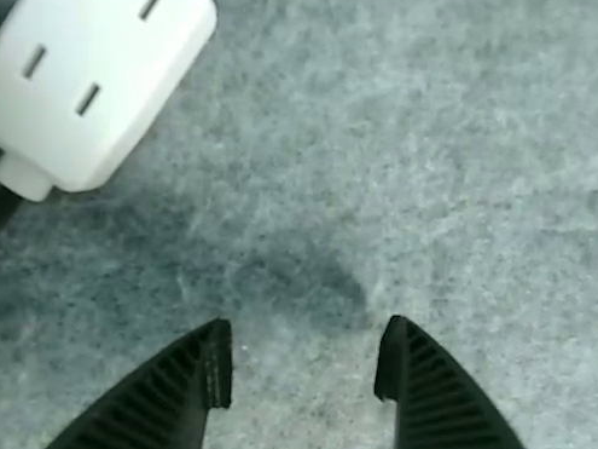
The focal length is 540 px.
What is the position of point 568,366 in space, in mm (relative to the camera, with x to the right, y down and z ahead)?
(68, 36, 140)

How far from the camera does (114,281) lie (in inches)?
5.21

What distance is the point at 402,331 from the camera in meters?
0.119

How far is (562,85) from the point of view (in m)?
0.133

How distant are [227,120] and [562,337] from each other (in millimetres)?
99

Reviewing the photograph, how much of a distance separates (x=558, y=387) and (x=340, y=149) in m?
0.082

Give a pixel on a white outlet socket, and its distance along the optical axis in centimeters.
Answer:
[90,59], 10.7 centimeters

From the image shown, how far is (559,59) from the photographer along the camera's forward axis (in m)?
0.132

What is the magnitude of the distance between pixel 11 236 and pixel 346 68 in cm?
9.0

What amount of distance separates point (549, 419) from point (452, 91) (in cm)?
8.7

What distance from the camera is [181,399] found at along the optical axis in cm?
9.7

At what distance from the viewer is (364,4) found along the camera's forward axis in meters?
0.128

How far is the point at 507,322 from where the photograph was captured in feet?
0.454

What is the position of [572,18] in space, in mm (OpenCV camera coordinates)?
(64, -48, 131)

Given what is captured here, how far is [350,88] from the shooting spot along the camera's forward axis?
0.130 meters
